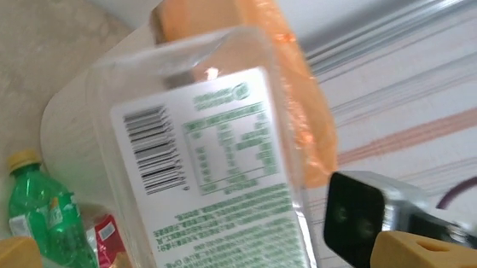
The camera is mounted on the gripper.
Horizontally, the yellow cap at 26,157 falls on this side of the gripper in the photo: left
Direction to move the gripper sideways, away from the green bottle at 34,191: right.
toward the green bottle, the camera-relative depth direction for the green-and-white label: farther
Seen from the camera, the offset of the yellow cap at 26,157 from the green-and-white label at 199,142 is 0.186 metres to the left, 0.027 metres down and 0.238 metres forward.
